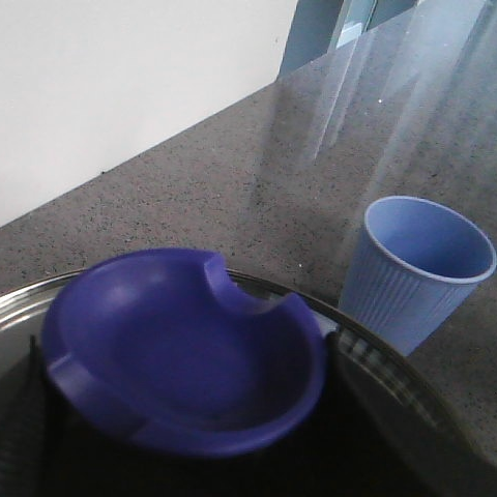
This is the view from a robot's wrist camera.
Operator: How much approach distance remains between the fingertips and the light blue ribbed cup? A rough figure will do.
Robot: 9 inches.
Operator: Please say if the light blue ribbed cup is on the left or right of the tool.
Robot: Right.
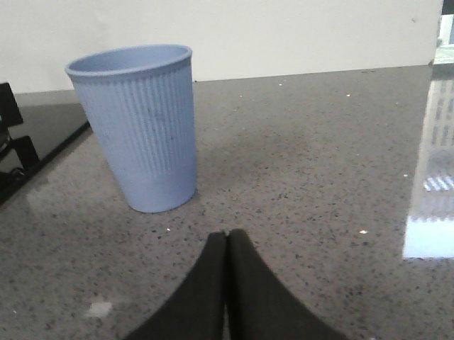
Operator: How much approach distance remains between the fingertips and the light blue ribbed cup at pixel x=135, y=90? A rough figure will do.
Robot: 4 inches.
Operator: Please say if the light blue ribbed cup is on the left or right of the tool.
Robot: Left.
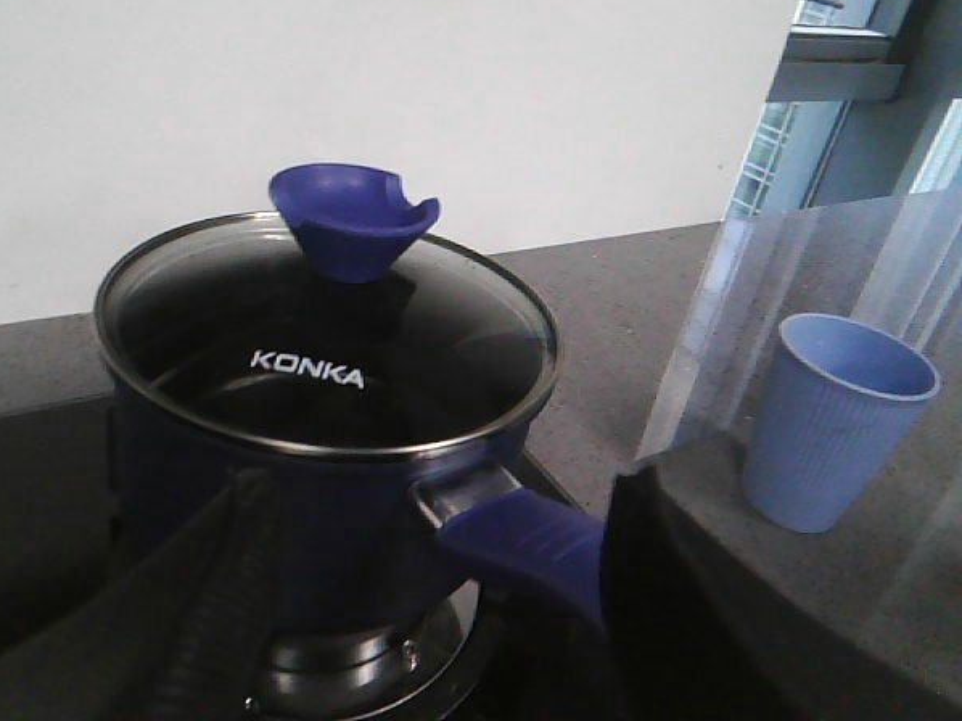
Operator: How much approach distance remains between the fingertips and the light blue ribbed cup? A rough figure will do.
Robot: 10 inches.
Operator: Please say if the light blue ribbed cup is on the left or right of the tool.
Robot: Right.
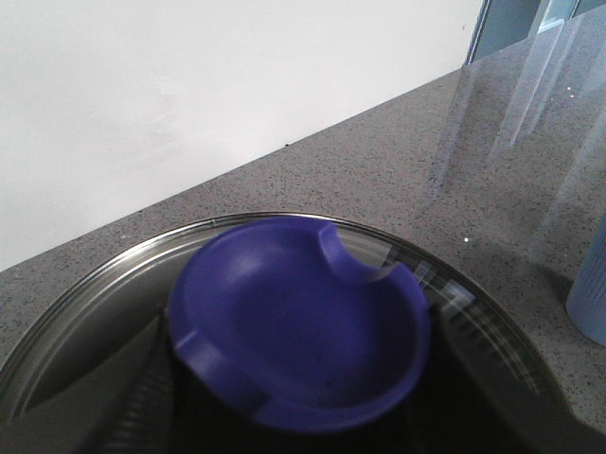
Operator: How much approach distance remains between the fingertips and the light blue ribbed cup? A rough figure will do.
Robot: 7 inches.
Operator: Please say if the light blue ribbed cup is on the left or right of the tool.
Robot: Right.
